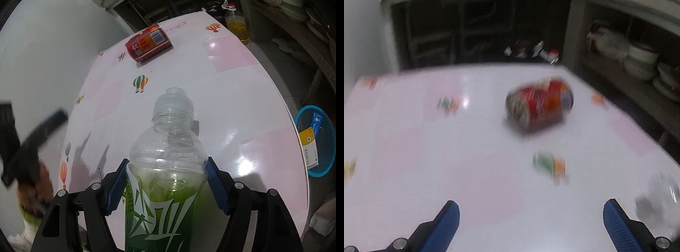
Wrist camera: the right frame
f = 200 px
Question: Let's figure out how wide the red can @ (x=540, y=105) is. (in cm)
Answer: Approx. 6.6 cm.

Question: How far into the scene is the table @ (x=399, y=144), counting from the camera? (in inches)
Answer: Approx. 9.8 in.

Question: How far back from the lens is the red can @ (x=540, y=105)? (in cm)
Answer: Approx. 26.3 cm.

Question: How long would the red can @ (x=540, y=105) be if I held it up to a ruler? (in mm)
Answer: Approx. 105 mm.

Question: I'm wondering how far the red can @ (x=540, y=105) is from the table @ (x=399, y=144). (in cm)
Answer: Approx. 21.2 cm.

